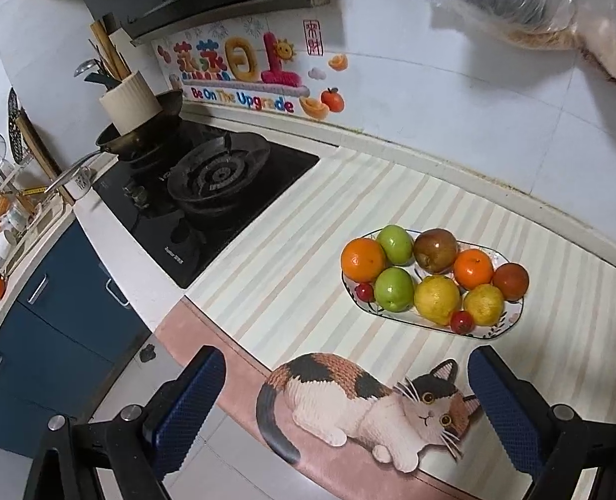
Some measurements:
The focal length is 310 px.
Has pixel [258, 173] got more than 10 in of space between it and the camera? yes
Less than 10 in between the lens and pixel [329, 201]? no
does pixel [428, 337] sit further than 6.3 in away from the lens yes
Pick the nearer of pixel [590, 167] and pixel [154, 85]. pixel [590, 167]
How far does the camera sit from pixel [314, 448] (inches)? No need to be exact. 13 in
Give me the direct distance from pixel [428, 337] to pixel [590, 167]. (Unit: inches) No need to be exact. 15 in
